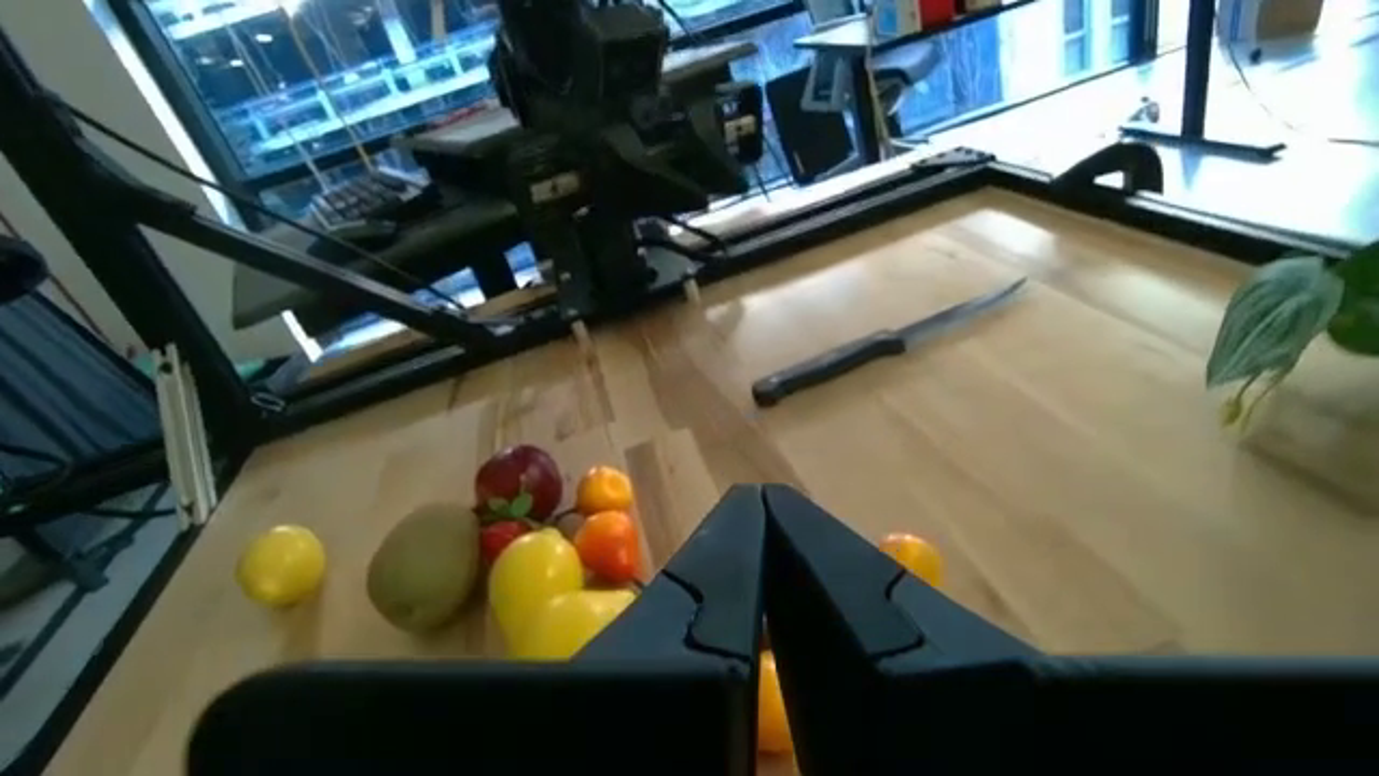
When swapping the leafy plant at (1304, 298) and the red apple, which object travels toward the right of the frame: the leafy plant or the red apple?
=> the red apple
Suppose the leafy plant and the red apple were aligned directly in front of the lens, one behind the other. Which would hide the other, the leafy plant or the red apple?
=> the leafy plant
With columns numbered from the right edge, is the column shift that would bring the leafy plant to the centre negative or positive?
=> positive
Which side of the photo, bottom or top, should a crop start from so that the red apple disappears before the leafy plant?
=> bottom
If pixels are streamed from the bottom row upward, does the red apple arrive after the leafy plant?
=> no
